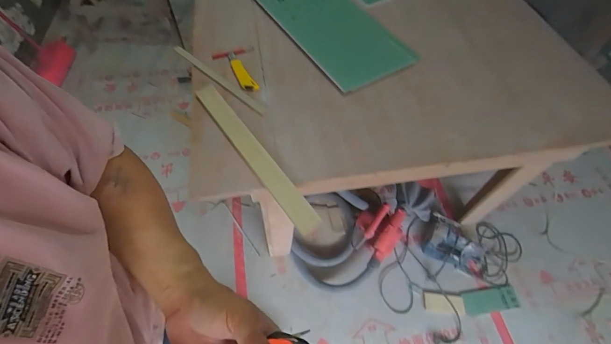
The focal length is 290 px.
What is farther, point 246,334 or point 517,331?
point 517,331

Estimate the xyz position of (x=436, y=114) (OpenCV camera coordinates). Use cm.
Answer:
(34.1, -15.1, 75.1)

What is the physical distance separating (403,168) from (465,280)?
89.0 centimetres

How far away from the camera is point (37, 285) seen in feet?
0.633

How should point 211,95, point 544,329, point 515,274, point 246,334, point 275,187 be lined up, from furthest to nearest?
point 515,274 → point 544,329 → point 211,95 → point 275,187 → point 246,334

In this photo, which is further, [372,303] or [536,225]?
[536,225]

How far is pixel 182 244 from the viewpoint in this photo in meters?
0.322

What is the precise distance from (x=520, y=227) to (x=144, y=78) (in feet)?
7.745

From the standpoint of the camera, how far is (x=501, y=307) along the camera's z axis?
47.23 inches

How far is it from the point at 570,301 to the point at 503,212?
1.502 feet

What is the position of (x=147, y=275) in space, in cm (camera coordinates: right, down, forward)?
(-16.8, 11.0, 30.5)

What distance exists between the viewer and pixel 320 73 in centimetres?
82.7

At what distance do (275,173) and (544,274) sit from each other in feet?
4.767

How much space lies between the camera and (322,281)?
1230 millimetres

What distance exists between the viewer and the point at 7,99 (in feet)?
0.602

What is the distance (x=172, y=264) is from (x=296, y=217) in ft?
1.043

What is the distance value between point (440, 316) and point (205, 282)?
1.203m

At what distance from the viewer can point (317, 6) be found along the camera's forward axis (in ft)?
3.351

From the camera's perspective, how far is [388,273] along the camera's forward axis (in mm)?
1279

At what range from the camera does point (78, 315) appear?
22.6 centimetres

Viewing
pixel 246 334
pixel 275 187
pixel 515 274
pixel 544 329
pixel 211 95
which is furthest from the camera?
pixel 515 274

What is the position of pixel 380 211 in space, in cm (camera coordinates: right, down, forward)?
(32.5, 17.0, 125.3)

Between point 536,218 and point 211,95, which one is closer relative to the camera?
point 211,95
